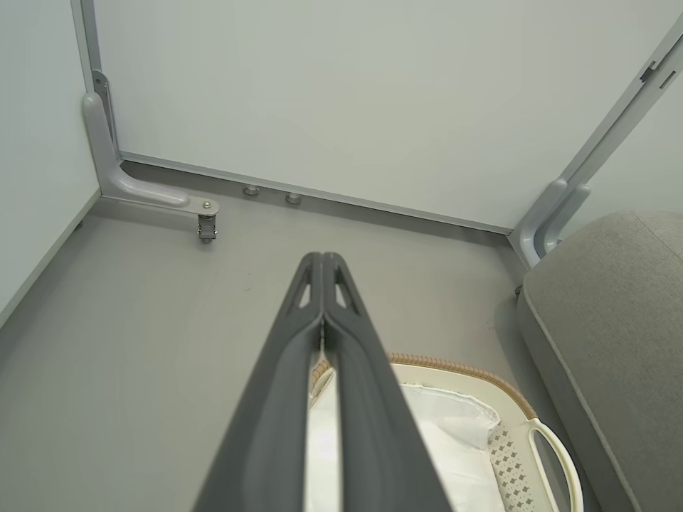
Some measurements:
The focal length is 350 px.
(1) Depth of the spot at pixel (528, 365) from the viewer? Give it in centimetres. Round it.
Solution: 69 cm.
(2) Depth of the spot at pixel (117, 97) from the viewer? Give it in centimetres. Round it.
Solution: 59 cm.
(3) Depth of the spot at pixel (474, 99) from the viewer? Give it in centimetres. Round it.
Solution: 66 cm.
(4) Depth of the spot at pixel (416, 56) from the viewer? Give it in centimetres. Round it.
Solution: 60 cm.
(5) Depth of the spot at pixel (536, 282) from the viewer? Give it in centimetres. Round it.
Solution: 65 cm.
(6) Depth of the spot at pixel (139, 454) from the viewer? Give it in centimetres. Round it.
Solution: 41 cm.
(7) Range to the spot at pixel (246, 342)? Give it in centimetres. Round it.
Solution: 56 cm.
